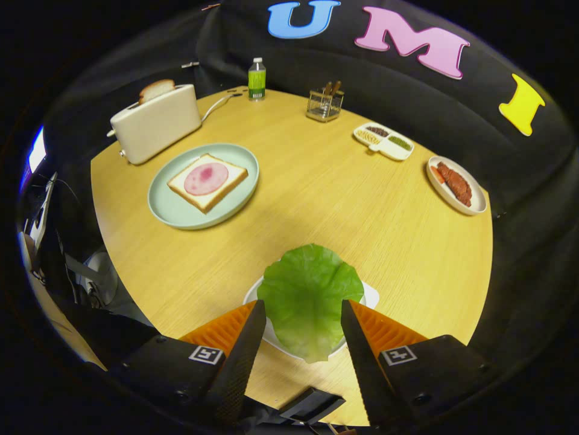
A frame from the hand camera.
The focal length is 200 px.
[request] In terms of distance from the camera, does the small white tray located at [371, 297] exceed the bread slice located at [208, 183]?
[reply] No
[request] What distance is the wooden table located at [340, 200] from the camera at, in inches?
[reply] 12.8 in
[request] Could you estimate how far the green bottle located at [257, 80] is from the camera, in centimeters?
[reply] 50.6 cm
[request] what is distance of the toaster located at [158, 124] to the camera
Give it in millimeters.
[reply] 324 mm
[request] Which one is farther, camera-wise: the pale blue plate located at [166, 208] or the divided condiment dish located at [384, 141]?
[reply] The divided condiment dish
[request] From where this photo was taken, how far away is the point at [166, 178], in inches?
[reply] 11.8 in
